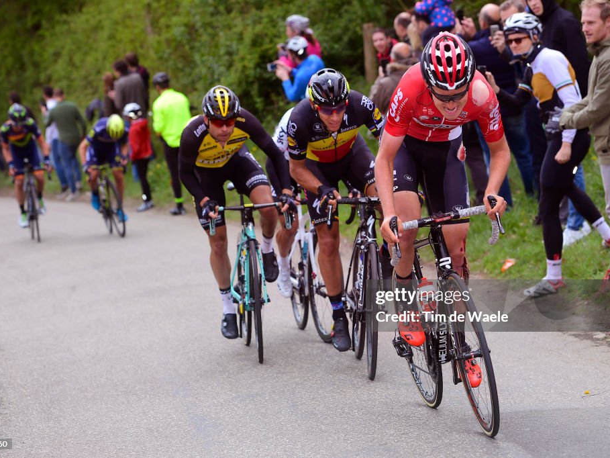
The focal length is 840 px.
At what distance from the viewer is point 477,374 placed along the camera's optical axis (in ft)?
15.3

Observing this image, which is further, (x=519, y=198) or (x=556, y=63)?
(x=519, y=198)

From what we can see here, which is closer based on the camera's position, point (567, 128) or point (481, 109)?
point (481, 109)

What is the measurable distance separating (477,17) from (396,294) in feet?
33.8

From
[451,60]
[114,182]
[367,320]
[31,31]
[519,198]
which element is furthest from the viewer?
[31,31]

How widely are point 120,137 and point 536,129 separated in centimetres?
704

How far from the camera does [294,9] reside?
1681 centimetres

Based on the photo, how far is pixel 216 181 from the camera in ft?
24.3

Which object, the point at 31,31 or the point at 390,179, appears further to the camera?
the point at 31,31

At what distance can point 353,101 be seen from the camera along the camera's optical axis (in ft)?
20.9

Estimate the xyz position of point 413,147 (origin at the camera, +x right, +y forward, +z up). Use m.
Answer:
(0.69, 5.43, 0.52)

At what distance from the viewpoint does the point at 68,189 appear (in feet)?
67.9

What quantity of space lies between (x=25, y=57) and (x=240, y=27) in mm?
15069

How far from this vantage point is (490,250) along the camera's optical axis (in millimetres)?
9015

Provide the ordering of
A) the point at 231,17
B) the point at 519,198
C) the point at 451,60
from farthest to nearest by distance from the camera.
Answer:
1. the point at 231,17
2. the point at 519,198
3. the point at 451,60

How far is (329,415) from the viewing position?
17.7 feet

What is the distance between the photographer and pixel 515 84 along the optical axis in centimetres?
997

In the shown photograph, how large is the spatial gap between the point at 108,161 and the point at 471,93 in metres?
10.1

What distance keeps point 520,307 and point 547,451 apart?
2.96 m

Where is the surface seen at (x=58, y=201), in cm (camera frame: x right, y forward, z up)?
(-587, 2008, 66)

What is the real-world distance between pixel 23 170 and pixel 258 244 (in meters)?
8.94

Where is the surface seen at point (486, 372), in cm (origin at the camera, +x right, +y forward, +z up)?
(96, 450, -76)

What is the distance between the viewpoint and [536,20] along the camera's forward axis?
7.78m
